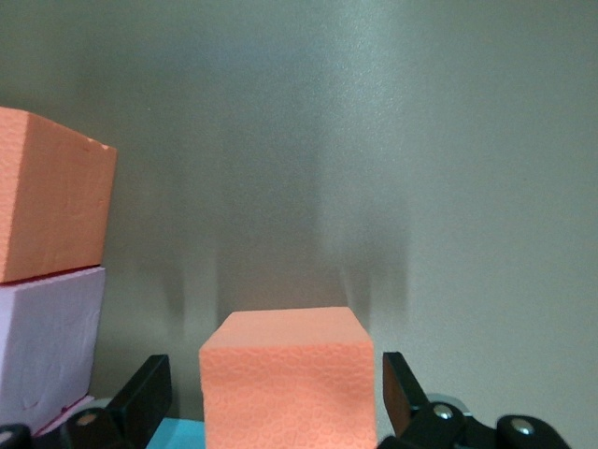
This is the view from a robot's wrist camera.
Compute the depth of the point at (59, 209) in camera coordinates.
14.4 cm.
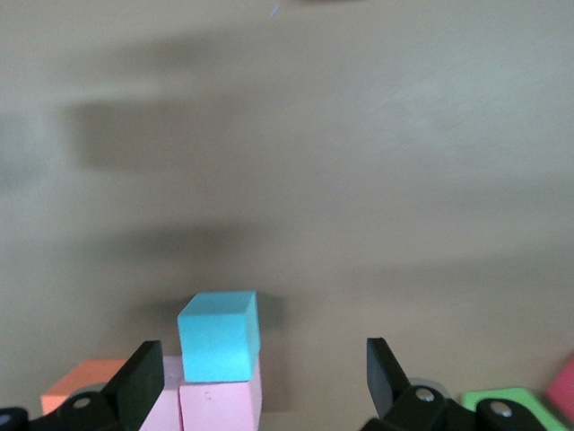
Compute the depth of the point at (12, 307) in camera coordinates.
36.8 cm.
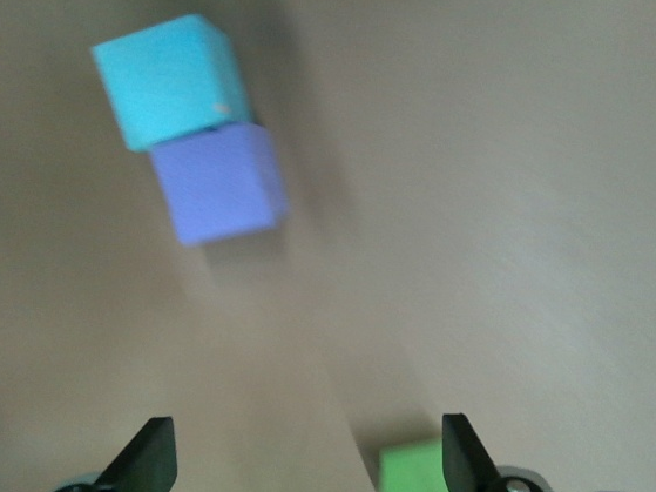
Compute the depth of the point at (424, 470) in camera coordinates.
32.2 cm.
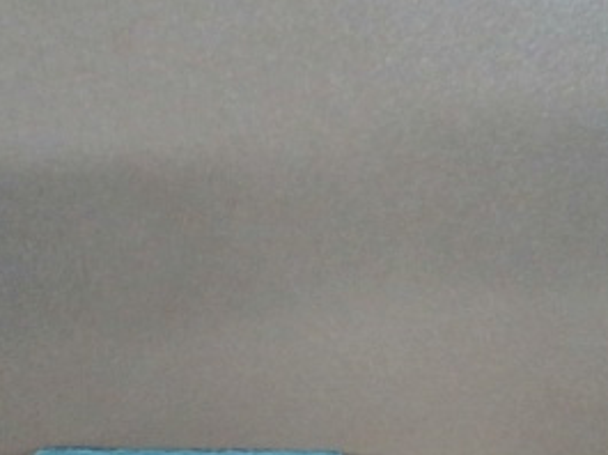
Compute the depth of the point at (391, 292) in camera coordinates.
16.6 cm.
